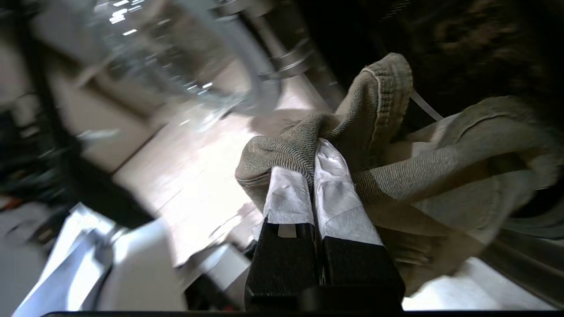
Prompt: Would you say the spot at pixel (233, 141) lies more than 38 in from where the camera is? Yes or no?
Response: yes

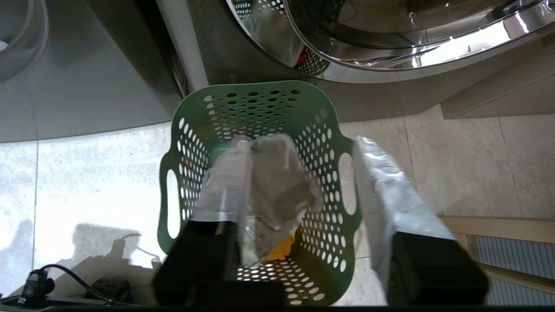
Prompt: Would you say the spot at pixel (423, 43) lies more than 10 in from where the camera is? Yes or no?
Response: yes

